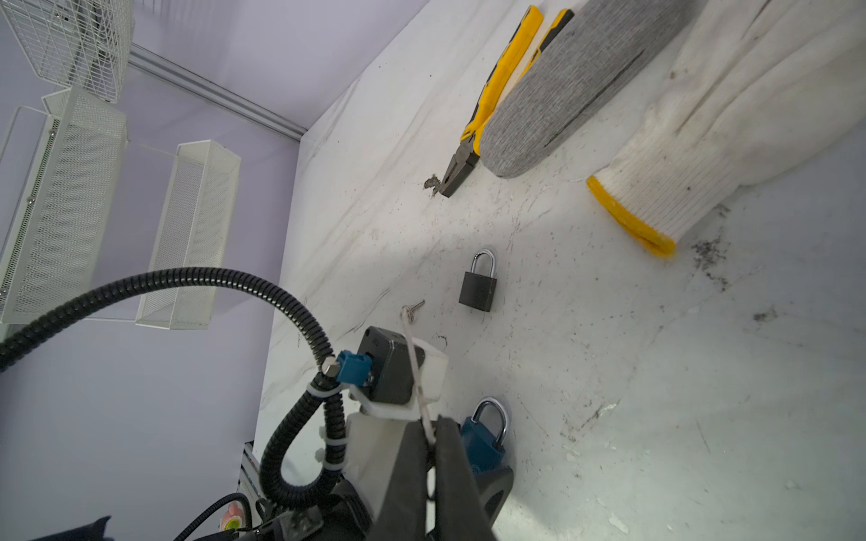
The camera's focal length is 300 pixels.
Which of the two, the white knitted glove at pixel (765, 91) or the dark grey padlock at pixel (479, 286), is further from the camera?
The dark grey padlock

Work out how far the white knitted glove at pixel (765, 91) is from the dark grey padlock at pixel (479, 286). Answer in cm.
19.6 centimetres

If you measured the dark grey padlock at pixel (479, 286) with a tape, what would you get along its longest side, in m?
0.053 metres

